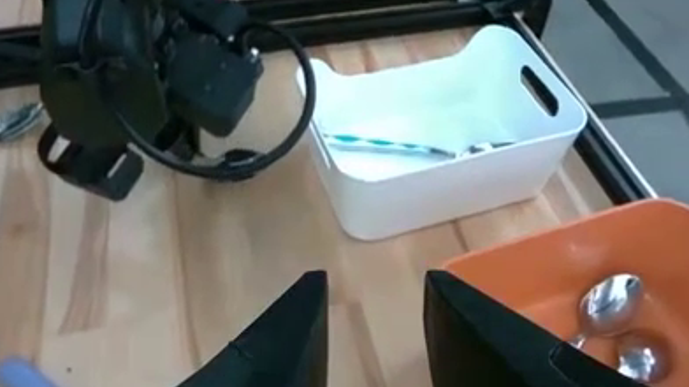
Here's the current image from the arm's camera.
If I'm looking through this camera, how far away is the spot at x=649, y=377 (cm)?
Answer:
37
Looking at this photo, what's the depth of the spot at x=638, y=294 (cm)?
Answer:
39
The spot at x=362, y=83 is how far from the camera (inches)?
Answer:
19
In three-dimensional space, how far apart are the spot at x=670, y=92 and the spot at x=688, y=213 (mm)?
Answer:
1746
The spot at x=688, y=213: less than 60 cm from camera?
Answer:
yes
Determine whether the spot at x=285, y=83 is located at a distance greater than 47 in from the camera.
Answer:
no
